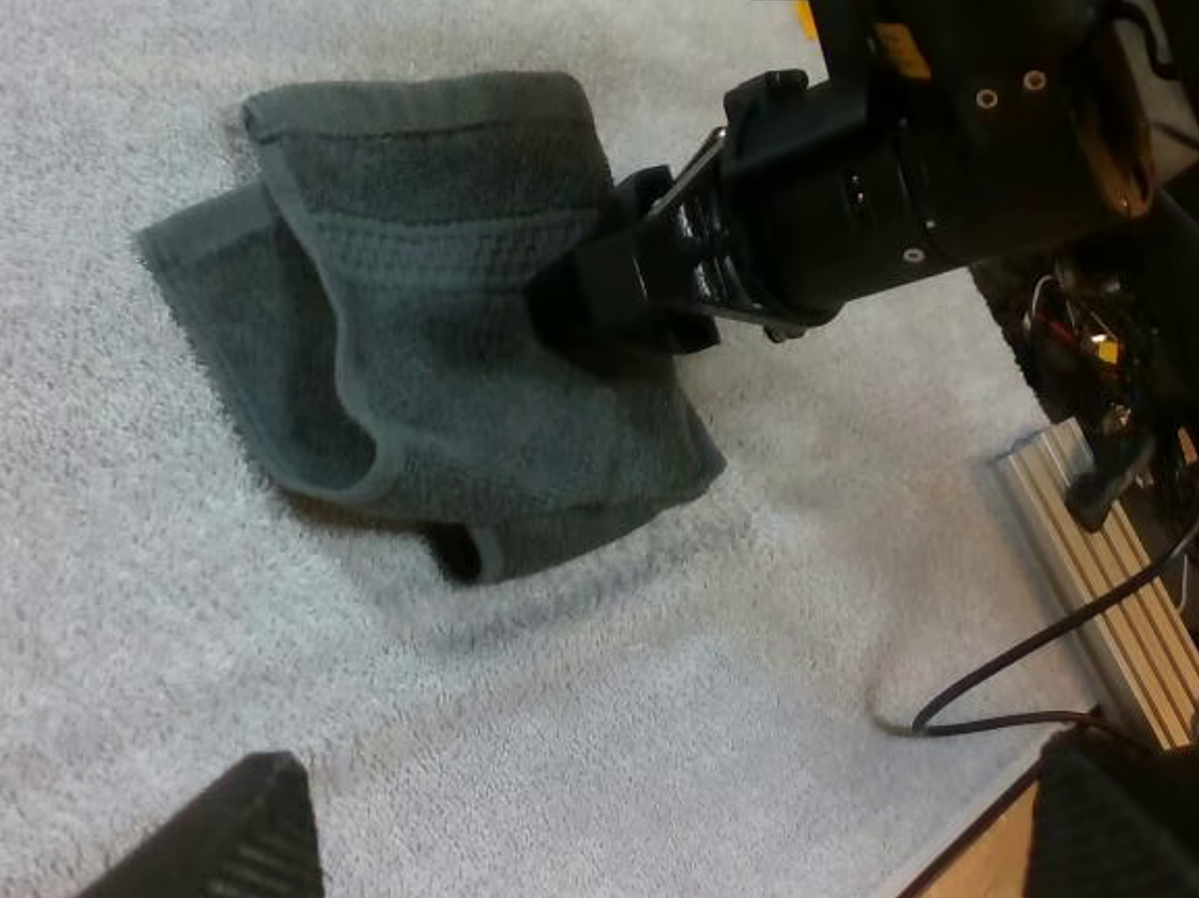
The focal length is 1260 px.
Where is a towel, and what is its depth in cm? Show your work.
Position in the image: (345, 292)
Endpoints: (330, 83), (514, 574)
Size in pixels = √((514 − 330)² + (574 − 83)²) = 524 px
True size ≈ 16.0 cm
Distance from the camera = focal length × true size / size in pixels = 1260 × 16.0 / 524 = 38.5 cm
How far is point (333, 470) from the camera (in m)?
0.371
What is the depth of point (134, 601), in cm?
33.5
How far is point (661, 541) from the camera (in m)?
0.464
